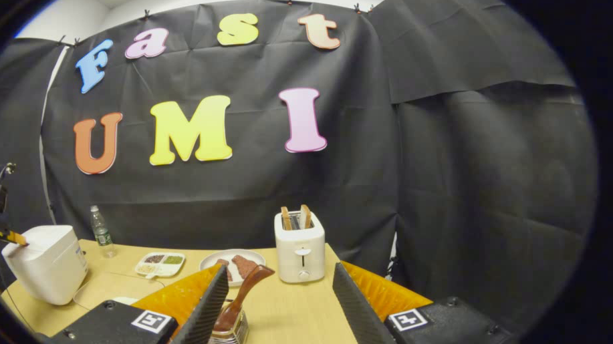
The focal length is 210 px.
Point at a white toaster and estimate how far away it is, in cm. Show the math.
Position in the image: (298, 242)
Endpoints: (276, 248), (323, 247)
Size in pixels = √((323 - 276)² + (248 - 247)²) = 47 px
Actual size ≈ 11.9 cm
Distance from the camera = focal length · actual size / size in pixels = 210 · 11.9 / 47 = 53.2 cm
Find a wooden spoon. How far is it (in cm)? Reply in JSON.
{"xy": [263, 272], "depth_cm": 32.6}
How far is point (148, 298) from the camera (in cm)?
8.5
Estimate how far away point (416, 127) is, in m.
0.742
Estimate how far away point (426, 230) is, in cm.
72.4
